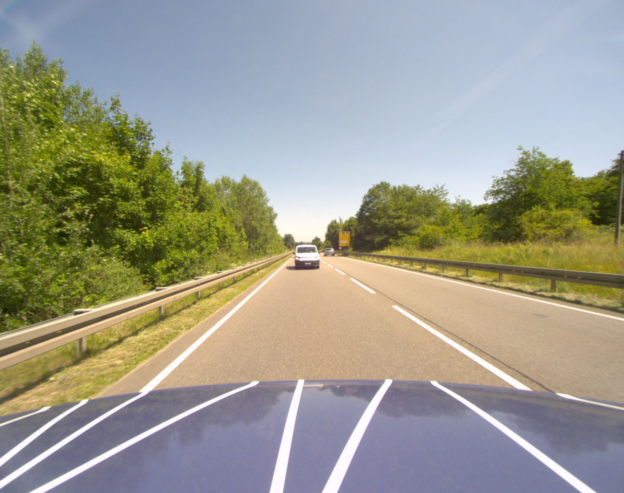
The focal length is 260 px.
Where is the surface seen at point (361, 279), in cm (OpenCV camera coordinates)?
(238, 161, 1260)

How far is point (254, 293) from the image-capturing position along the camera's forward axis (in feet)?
31.5

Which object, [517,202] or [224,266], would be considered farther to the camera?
[517,202]

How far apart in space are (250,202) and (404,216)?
75.6ft

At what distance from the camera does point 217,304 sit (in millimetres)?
7540

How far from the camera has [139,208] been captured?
8.16 meters

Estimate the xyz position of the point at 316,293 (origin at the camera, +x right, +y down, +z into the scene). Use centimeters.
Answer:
(15, 167, 916)

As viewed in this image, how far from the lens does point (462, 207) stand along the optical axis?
3295cm

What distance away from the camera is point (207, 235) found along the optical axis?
1529cm

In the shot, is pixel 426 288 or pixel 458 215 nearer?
pixel 426 288

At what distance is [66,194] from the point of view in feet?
22.7

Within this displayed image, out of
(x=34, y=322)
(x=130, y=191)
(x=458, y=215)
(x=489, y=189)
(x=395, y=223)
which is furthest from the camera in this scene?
(x=395, y=223)

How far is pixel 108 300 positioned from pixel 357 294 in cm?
698

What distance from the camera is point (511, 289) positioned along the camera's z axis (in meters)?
8.75

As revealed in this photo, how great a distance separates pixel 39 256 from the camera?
634 centimetres

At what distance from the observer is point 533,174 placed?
76.0 feet

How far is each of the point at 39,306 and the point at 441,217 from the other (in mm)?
35671

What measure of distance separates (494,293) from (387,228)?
36.6m

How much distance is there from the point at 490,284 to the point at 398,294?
12.9 feet

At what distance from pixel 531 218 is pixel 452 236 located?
5.36 metres

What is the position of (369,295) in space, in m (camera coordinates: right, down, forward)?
(1.88, 1.60, 8.57)

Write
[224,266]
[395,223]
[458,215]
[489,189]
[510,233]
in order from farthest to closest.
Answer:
[395,223] > [458,215] > [489,189] > [510,233] > [224,266]

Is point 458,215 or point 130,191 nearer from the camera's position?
point 130,191
